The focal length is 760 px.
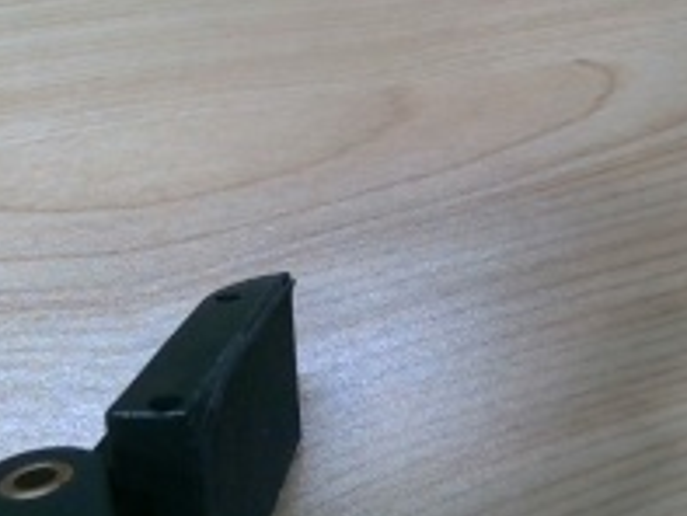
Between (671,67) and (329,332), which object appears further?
(671,67)

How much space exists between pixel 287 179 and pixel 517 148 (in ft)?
0.14

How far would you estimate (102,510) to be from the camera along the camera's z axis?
6.4 centimetres

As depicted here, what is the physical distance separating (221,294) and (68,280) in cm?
4.1

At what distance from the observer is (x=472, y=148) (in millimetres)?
135

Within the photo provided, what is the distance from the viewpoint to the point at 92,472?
69 mm

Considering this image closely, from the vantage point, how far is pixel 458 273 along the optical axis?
0.401ft

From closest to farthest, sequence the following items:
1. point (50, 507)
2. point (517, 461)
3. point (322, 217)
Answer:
point (50, 507) → point (517, 461) → point (322, 217)

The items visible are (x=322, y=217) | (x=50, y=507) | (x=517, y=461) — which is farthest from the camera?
(x=322, y=217)

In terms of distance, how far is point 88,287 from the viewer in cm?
12.0

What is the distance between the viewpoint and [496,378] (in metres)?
0.11

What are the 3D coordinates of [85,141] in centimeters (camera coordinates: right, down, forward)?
(-4.3, -1.9, 13.4)

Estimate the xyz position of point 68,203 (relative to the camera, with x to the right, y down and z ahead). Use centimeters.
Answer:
(-4.4, -0.8, 12.8)

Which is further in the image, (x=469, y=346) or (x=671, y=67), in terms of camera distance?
(x=671, y=67)

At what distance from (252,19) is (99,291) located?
0.06 m

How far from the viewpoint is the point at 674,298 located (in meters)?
0.12

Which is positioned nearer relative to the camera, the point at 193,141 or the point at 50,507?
the point at 50,507

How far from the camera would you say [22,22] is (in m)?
0.15

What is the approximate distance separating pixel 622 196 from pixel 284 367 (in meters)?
0.07

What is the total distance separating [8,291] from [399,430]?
6.2 cm

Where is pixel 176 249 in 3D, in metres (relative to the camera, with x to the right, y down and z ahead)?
(-0.026, -0.001, 0.124)

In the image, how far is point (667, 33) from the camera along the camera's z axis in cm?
15.2
